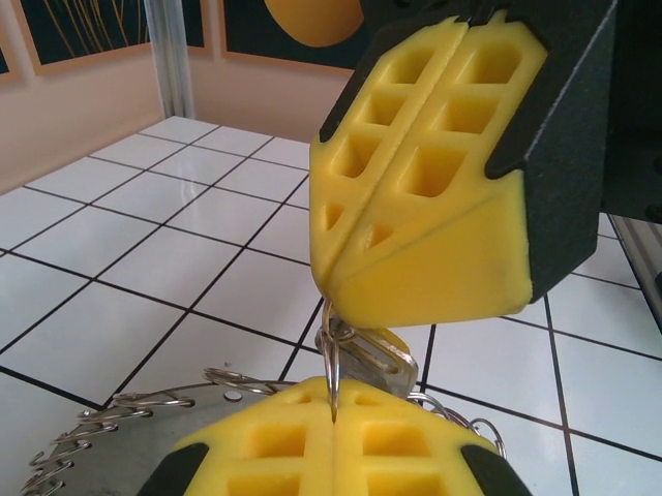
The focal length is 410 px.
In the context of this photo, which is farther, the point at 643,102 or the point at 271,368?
the point at 271,368

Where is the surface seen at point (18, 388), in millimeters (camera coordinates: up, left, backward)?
(-94, 212, -276)

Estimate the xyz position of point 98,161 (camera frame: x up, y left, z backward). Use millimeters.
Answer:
(121, 314, -554)

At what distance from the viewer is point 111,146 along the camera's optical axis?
23.50 inches

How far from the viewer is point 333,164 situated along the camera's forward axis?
90mm

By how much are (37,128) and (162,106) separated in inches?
9.82

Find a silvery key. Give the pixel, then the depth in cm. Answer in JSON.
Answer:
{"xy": [390, 355], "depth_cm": 10.0}

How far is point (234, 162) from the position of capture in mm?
585

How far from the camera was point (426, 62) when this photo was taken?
0.090m

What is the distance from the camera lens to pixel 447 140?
0.074 m

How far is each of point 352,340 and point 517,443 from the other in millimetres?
239

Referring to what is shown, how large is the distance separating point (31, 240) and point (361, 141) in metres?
0.441

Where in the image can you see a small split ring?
[333,362]

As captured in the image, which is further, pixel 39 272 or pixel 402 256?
pixel 39 272

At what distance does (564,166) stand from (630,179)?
0.152 ft

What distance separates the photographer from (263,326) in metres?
0.339

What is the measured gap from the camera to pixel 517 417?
287mm

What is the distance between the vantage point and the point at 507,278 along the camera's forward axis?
7.4cm

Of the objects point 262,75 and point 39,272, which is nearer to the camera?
point 39,272
